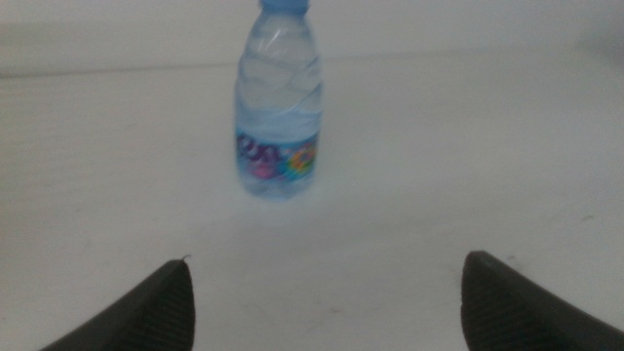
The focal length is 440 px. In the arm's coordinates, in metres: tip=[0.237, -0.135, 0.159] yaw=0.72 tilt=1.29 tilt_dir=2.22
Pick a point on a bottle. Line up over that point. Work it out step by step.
Bottle: pixel (278, 89)
Where the gripper would land: below the picture
Offset right in the picture ≈ -0.016 m
Offset up in the picture ≈ 0.195 m
Picture right, in the arm's axes = (cos(yaw), sin(yaw)) = (cos(0.72), sin(0.72)) = (0.752, 0.659)
Picture up, in the arm's axes = (-sin(yaw), cos(yaw)) = (-0.659, 0.752)
Move = offset right · picture right + offset up · picture up = -0.016 · (0.752, 0.659) + 0.195 · (-0.659, 0.752) = (-0.141, 0.136) m
New position = tip + move = (0.237, -0.135) + (-0.141, 0.136) = (0.096, 0.001) m
Distance to move = √((-0.141)² + 0.136²) = 0.196 m
Lined up to begin with (within 0.02 m)? 0.196 ≥ 0.02, so no
